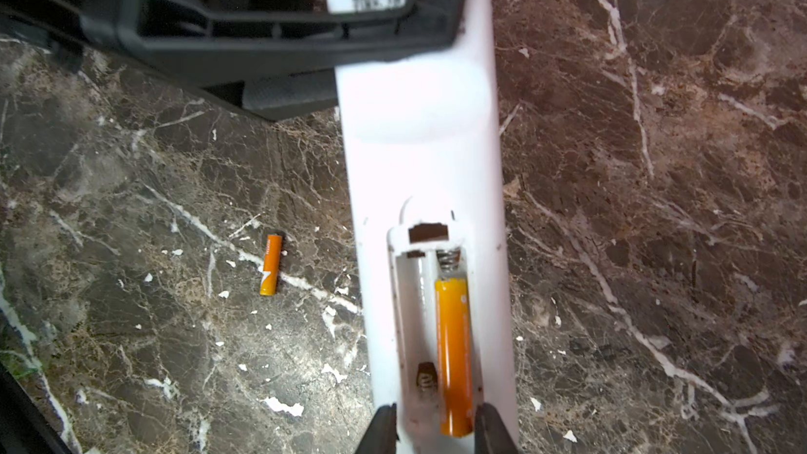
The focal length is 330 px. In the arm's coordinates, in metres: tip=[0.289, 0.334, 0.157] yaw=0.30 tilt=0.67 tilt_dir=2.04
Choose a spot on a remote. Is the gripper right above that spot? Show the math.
Remote: pixel (425, 135)
Spot straight below the gripper: (434, 408)
Error right in the image ≈ 0.001 m
Error up in the image ≈ 0.077 m
Image right, in the arm's axes = (cos(yaw), sin(yaw)) = (cos(0.30), sin(0.30)) = (0.955, 0.296)
Image up, in the arm's axes = (-sin(yaw), cos(yaw)) = (-0.296, 0.955)
Move = error right · image right + error up · image up = 0.001 · (0.955, 0.296) + 0.077 · (-0.296, 0.955) = (-0.022, 0.074) m
New position = tip + move = (0.289, 0.334) + (-0.022, 0.074) = (0.267, 0.408) m
Length of the move = √((-0.022)² + 0.074²) = 0.077 m
Lined up (within 0.02 m)? 0.077 ≥ 0.02, so no
